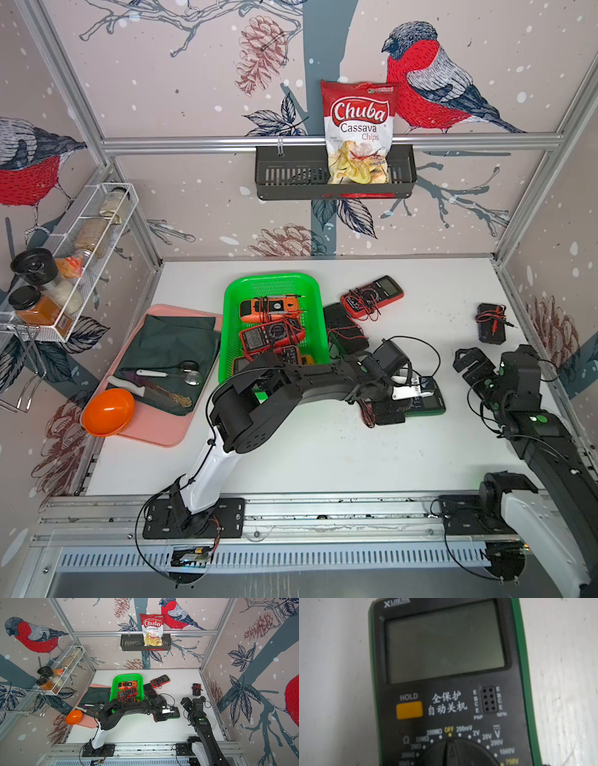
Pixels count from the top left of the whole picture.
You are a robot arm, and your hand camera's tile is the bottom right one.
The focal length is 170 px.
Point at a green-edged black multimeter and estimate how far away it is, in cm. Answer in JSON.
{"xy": [445, 642], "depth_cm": 9.0}
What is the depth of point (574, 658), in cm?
10.2
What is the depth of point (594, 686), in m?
0.10
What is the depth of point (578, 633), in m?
0.10
